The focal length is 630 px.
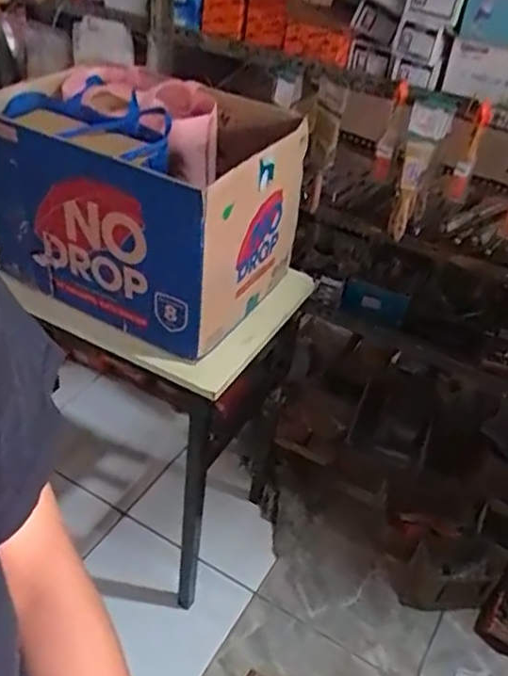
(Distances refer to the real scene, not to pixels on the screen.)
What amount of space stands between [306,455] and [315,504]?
14.5 centimetres

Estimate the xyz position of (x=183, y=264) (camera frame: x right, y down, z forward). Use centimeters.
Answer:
(-10.8, -11.2, 96.2)

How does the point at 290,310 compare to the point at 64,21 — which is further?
the point at 64,21

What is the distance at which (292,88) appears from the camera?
4.175 feet

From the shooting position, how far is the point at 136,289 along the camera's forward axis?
1014 millimetres

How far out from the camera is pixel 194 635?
4.853ft

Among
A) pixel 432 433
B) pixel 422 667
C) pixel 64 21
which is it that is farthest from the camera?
pixel 432 433

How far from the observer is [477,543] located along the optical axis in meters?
1.534

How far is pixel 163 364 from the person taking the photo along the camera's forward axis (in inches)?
41.43

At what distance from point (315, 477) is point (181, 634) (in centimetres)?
54.0

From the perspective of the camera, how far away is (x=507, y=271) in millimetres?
1339

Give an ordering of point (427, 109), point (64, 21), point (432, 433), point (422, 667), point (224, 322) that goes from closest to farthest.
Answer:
point (224, 322) → point (427, 109) → point (422, 667) → point (64, 21) → point (432, 433)

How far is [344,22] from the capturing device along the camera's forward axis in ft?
4.314

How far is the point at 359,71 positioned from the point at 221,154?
1.277 feet

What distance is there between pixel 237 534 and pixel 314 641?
0.332 meters

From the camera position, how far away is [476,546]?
5.024ft

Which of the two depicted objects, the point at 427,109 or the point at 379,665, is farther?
the point at 379,665

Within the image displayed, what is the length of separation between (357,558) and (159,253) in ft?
3.322

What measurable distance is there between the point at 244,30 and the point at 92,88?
1.372 feet

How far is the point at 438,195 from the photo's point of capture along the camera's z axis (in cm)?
137.3

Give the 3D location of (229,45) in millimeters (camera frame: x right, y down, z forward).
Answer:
(-55, -647, 1416)

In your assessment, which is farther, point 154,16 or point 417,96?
point 154,16

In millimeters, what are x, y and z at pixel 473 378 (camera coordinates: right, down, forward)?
(573, 108, 1656)
